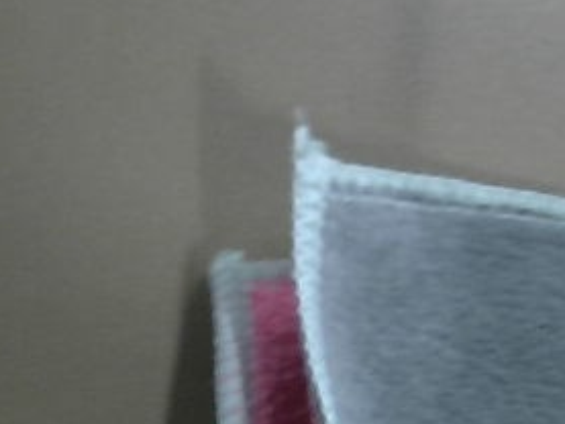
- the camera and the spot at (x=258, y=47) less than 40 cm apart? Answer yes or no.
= Yes
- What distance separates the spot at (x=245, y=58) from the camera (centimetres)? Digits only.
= 19
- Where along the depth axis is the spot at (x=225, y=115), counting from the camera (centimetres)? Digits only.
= 19
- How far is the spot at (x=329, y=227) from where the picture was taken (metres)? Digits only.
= 0.18
